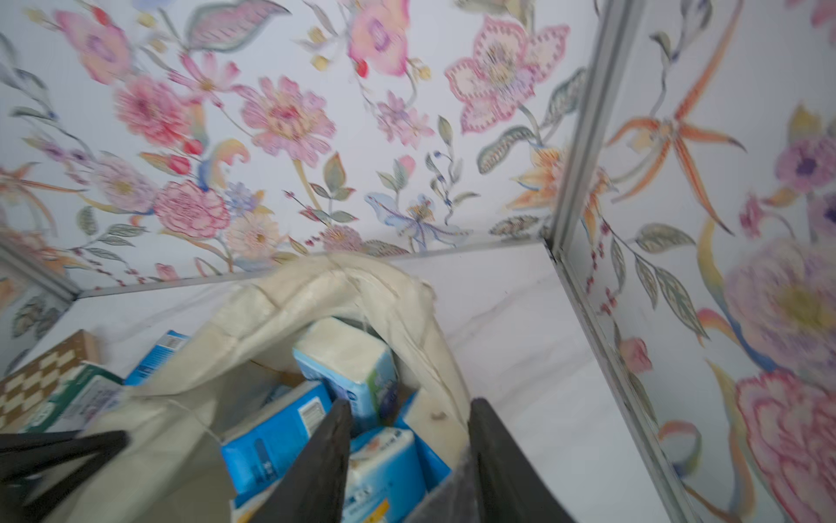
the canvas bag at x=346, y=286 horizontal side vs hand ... left
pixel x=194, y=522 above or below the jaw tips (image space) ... below
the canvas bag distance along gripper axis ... 18 cm
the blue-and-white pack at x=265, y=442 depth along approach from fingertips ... 9 cm
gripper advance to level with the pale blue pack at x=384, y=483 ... 7 cm
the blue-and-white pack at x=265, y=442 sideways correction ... left 12 cm
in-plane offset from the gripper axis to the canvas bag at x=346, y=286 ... left 6 cm, down 7 cm
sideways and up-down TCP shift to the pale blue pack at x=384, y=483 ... left 2 cm, down 17 cm
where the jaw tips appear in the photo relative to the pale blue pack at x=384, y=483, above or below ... above
